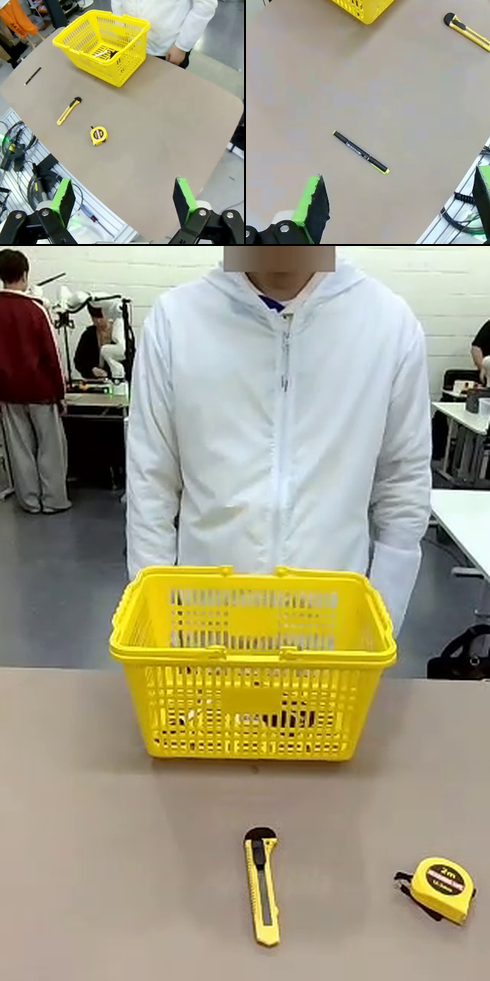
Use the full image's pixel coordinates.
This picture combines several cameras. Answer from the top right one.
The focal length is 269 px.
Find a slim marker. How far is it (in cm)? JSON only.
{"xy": [361, 152], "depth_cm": 51.8}
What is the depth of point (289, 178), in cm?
49.6
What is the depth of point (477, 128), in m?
0.564
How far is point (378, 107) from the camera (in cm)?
55.3
